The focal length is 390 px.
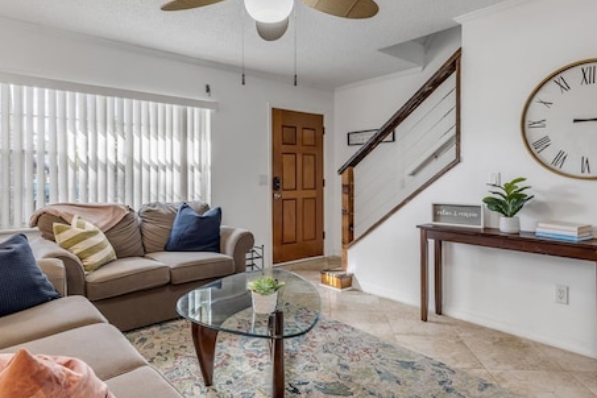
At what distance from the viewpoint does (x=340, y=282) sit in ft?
12.9

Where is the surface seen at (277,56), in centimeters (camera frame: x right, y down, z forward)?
(-22, -148, 392)

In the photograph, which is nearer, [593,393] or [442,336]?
[593,393]

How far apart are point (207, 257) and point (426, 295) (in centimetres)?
178

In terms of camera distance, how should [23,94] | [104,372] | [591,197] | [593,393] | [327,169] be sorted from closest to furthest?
1. [104,372]
2. [593,393]
3. [591,197]
4. [23,94]
5. [327,169]

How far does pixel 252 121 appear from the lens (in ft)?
15.1

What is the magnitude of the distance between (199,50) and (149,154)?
116 cm

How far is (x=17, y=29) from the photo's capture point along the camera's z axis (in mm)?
3055

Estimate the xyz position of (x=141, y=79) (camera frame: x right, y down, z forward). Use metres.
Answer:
(-1.53, -1.17, 3.73)

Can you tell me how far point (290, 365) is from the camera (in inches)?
92.9

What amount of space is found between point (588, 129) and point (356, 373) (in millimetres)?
2097

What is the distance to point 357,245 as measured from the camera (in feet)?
13.1

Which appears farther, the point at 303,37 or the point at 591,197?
the point at 303,37

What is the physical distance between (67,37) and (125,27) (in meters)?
0.59

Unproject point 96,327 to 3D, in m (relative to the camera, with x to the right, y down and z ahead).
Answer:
(-0.91, 0.57, 1.77)

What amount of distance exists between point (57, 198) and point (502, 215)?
11.8 feet

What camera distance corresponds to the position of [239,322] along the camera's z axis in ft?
6.47

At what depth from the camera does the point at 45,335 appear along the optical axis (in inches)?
68.0

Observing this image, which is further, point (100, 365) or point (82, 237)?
point (82, 237)

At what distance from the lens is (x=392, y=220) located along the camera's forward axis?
3654 millimetres

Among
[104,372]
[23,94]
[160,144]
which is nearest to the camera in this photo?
[104,372]

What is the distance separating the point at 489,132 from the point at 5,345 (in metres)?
3.17

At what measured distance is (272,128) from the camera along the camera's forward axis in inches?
188
